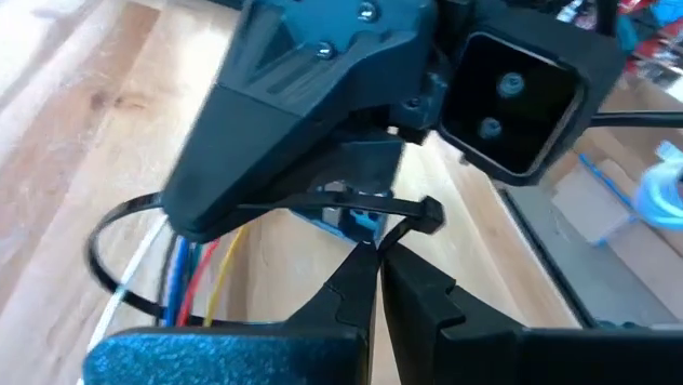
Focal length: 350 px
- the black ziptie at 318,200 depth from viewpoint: 0.103 m.
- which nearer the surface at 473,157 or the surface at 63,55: The surface at 473,157.
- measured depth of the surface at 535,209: 2.141 m.
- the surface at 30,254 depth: 0.143 m.
